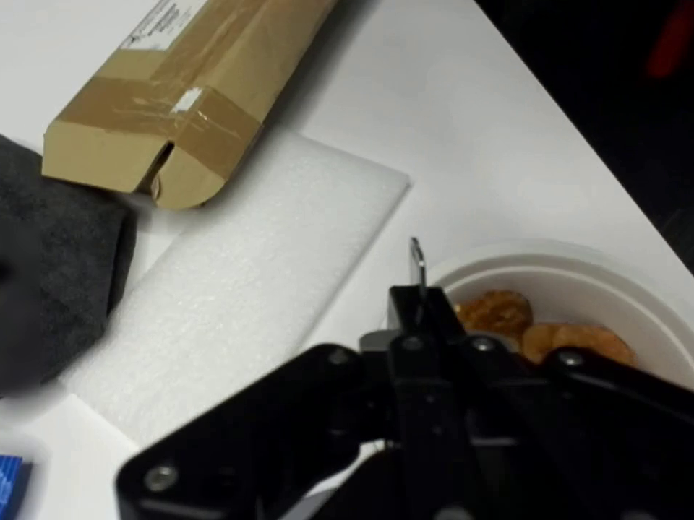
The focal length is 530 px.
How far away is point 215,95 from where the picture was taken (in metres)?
0.35

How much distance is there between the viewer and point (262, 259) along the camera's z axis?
338mm

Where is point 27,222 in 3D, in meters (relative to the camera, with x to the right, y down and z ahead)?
(-0.202, -0.024, 0.324)

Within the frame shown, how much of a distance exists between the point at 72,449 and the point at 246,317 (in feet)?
0.40

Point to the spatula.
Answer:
(418, 260)

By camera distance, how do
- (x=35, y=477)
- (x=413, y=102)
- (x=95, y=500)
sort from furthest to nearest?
(x=413, y=102), (x=35, y=477), (x=95, y=500)

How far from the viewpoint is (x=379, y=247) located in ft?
1.13

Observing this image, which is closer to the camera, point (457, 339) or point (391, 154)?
point (457, 339)

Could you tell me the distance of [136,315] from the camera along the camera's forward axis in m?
0.32

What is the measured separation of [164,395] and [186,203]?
0.385 ft

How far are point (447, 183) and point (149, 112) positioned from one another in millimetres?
207

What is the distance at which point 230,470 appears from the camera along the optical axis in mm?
87

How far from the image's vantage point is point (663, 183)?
1.32 m

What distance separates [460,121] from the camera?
0.40 m

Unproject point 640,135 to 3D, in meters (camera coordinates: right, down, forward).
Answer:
(0.745, -0.318, 1.398)

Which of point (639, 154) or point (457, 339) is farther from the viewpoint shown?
point (639, 154)

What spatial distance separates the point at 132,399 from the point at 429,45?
0.35m

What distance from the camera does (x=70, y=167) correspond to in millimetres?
348
